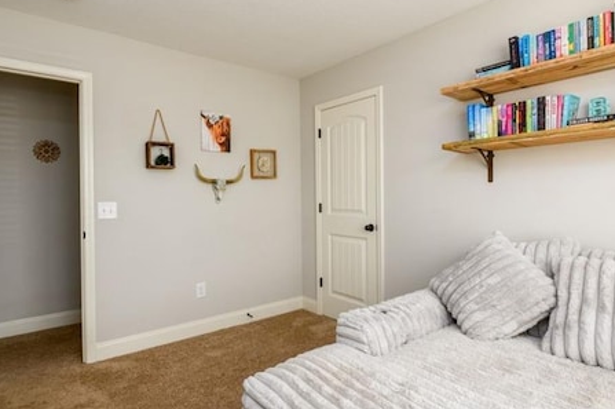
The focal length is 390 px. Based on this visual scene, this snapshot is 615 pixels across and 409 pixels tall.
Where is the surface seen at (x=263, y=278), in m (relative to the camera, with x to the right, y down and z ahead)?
(-0.43, 0.71, 3.70)

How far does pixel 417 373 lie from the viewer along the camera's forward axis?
145cm

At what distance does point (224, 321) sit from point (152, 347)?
64 cm

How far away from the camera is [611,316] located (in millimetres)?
1579

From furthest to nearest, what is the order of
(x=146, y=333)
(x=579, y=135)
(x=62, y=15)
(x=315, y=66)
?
1. (x=315, y=66)
2. (x=146, y=333)
3. (x=62, y=15)
4. (x=579, y=135)

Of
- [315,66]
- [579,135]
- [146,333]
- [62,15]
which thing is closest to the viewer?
[579,135]

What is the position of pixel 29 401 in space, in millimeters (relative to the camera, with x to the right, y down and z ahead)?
(-1604, 1132, 2221)

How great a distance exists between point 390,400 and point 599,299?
1.06m

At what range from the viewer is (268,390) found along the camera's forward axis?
4.41 ft

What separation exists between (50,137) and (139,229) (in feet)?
4.78

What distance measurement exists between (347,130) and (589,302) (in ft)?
7.36

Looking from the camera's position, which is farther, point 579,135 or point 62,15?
point 62,15

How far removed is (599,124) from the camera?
1783 mm

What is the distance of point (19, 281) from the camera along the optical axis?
11.1 feet

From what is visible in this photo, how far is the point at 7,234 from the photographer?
10.9ft

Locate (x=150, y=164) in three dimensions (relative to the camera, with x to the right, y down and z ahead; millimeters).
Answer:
(-1220, -311, 2973)

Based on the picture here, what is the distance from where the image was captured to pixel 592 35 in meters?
1.87

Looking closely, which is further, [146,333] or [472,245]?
[146,333]

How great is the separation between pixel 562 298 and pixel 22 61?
335 centimetres

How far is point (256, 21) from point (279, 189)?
1619 mm

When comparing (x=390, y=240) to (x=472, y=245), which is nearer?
(x=472, y=245)

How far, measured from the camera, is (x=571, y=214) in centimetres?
213

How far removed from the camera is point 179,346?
120 inches
